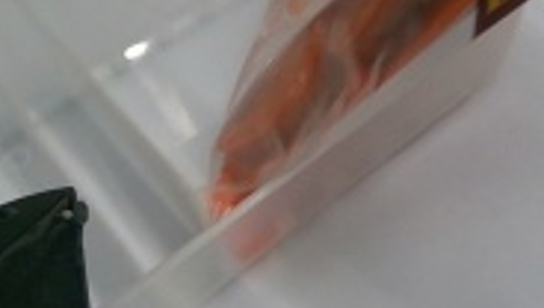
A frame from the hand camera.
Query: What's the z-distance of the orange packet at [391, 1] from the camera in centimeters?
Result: 16.5
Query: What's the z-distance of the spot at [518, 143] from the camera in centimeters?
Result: 25.5
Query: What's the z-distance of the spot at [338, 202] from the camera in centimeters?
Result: 25.0
